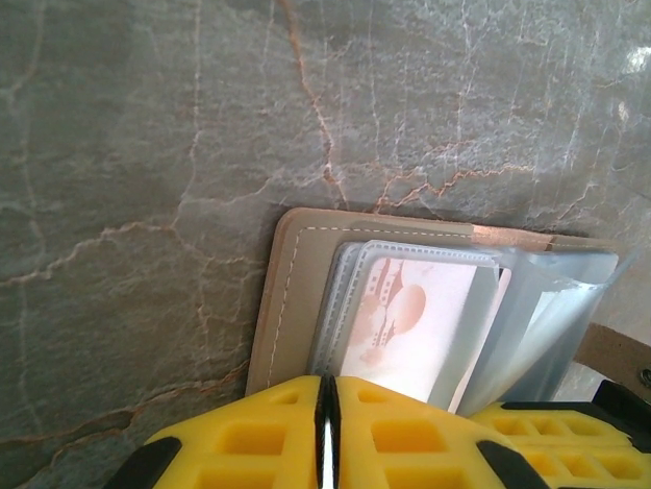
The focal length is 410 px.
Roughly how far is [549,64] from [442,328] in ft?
0.254

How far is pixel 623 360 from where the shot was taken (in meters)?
0.155

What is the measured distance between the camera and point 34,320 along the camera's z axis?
61mm

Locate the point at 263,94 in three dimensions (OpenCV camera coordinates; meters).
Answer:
(-0.011, -0.025, 0.069)

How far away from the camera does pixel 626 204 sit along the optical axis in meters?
0.176

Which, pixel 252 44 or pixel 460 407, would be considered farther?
pixel 460 407

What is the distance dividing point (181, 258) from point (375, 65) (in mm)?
51

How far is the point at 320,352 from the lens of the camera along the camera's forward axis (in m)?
0.092

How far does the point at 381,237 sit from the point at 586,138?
0.093 meters

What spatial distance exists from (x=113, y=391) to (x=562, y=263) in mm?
135

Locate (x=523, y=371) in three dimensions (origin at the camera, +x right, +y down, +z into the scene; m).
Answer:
(0.073, 0.047, 0.150)

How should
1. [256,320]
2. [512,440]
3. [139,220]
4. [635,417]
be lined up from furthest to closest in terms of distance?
[635,417] → [512,440] → [256,320] → [139,220]

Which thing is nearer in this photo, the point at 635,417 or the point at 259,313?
the point at 259,313

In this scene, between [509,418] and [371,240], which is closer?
[371,240]

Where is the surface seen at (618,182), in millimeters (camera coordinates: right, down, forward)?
(117, -25, 163)

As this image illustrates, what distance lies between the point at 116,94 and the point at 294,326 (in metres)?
0.054

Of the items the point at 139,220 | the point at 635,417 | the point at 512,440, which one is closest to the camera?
the point at 139,220

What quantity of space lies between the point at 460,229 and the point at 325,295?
0.043 m

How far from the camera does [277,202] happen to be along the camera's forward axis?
7.8cm

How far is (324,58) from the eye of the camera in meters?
0.073

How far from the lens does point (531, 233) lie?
0.433 ft

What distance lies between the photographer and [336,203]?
0.281ft

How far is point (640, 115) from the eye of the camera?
0.153 metres
